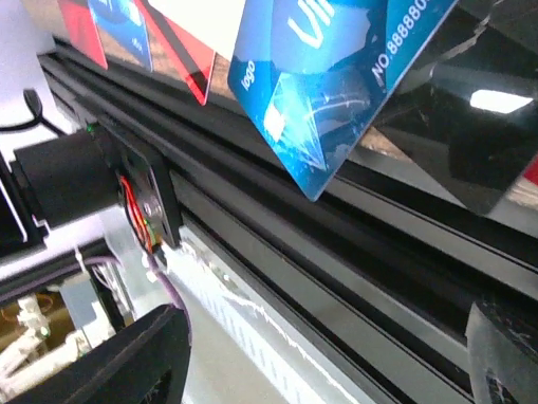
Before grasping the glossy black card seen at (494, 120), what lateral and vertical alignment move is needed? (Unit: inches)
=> 1.2in to the right, then 1.9in up
